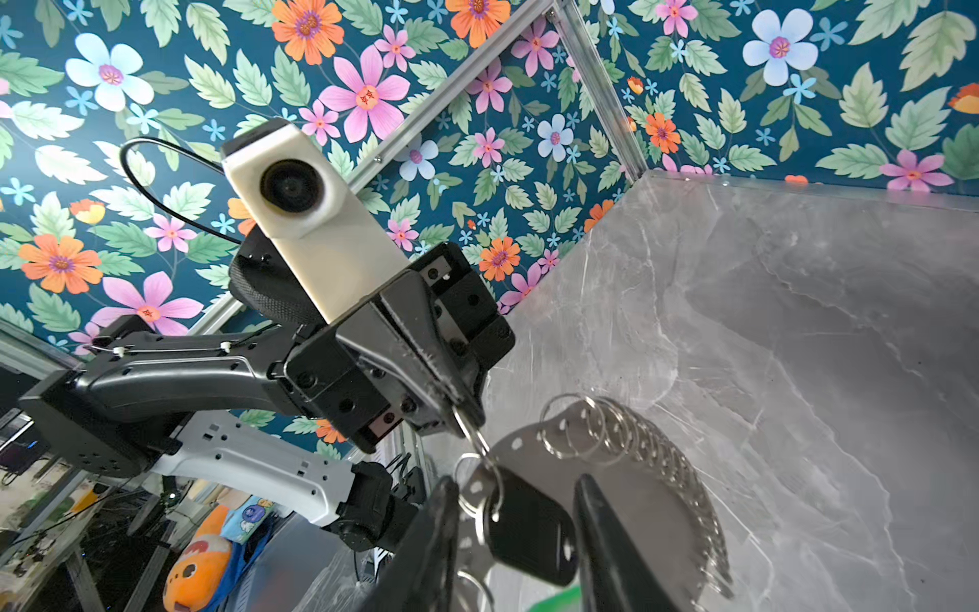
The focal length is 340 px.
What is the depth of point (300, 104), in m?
0.573
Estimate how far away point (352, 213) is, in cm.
16.0
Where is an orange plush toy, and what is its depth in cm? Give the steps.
Location: (199, 570)
Edge pixels: (183, 550), (223, 576)
Size in pixels = sqrt((223 - 183)^2 + (576 - 550)^2) = 48 px
True size: about 10.4 cm
Depth = focal length * true size / size in pixels = 340 * 10.4 / 48 = 73.7 cm
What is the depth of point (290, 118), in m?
0.574
